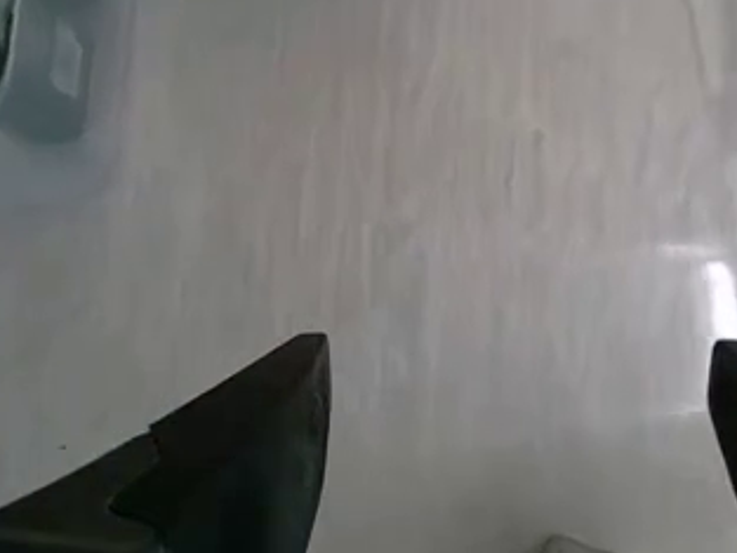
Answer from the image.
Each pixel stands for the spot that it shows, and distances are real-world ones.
Question: how far away is the spot at pixel 488,384 from the spot at pixel 246,525
Answer: 22.7 centimetres.

Question: Tell me how far into the scene the spot at pixel 521,405 sits, measured from the camera.
Answer: 29.1 centimetres.

Question: If you measured straight from the spot at pixel 125,488 to the spot at pixel 535,201 with a ruler, what would you get?
Answer: 26.5 centimetres.

